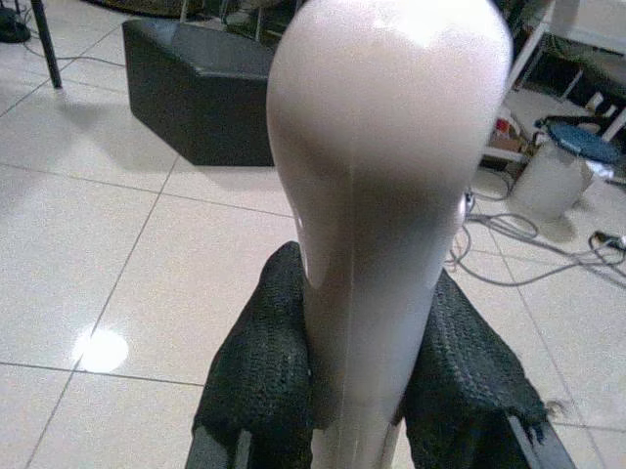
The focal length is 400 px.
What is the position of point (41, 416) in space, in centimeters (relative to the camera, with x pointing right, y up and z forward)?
(-43.0, -28.2, 63.4)

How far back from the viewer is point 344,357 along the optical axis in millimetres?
61

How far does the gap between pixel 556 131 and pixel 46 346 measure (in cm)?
151.5

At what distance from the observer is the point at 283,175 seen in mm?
65

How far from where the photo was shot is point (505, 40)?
63 millimetres

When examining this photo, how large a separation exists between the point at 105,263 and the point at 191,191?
311 mm

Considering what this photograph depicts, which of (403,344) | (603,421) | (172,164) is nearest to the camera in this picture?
(403,344)

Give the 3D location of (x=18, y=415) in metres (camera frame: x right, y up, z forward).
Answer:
(-0.461, -0.277, 0.628)

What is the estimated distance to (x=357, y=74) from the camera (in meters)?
0.060

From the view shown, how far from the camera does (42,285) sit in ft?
2.589

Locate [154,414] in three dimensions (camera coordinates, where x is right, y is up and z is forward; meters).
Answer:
(-0.271, -0.299, 0.679)

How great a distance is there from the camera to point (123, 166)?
1.093 meters

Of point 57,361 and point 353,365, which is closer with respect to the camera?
point 353,365

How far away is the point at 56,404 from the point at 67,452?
0.083 m

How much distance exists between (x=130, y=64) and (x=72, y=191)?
17.85 inches

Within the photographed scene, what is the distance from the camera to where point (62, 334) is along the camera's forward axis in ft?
2.403

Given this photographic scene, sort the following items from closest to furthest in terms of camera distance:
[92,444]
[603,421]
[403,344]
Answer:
[403,344], [92,444], [603,421]

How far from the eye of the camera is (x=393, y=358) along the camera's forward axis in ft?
0.201

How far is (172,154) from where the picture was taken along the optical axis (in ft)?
3.897

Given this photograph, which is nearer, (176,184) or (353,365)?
(353,365)

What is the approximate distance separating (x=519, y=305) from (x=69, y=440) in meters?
1.049

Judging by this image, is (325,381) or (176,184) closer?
(325,381)

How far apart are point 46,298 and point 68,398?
21.5cm
